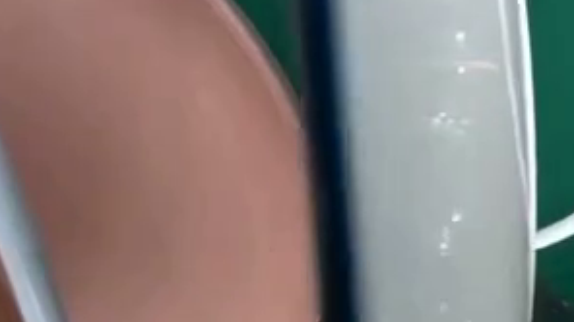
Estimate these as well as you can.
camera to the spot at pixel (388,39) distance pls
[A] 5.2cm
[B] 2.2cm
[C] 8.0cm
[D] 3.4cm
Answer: A
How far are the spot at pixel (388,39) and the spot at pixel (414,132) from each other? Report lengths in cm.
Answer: 0.8cm.
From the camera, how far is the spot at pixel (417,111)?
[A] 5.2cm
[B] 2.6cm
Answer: A
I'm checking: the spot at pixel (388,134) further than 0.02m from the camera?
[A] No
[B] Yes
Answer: B
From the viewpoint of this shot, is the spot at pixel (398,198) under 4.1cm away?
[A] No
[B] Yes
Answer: A
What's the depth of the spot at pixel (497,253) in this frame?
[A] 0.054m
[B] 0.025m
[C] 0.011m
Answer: A
